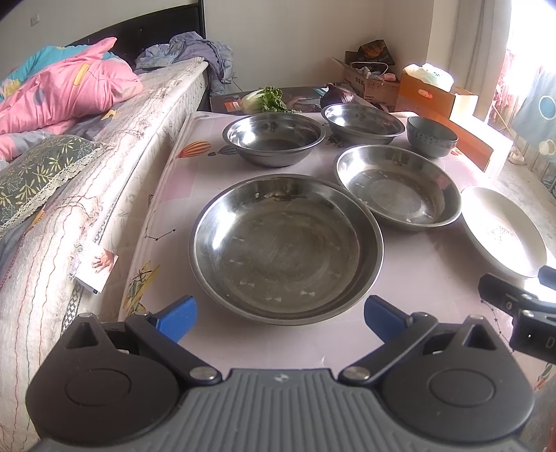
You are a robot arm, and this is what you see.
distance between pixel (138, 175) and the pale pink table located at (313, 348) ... 0.478 m
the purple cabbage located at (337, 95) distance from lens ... 0.636 m
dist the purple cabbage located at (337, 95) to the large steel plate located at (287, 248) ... 0.560 m
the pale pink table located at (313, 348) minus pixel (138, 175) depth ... -0.262 m
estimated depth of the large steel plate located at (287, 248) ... 0.286 m
